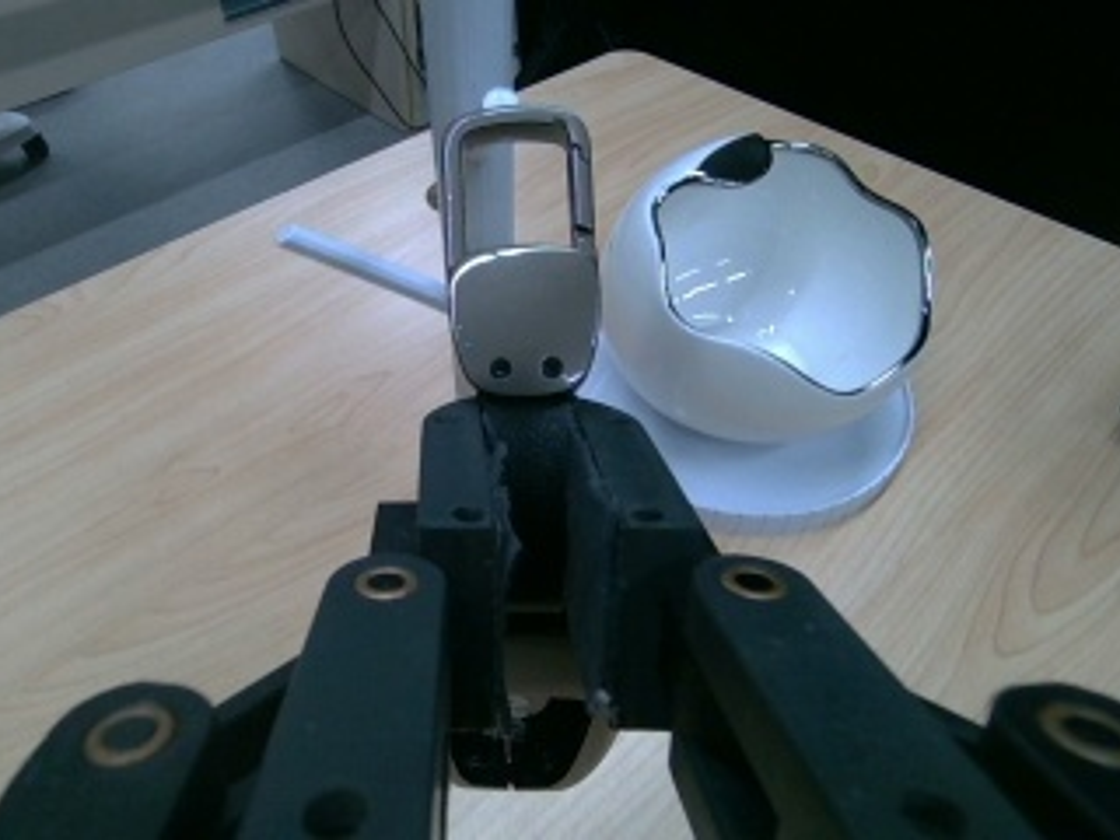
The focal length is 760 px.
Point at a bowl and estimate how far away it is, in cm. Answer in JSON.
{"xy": [764, 260], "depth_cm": 36.3}
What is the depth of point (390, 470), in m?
0.356
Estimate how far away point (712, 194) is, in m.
0.339
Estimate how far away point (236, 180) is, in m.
1.637
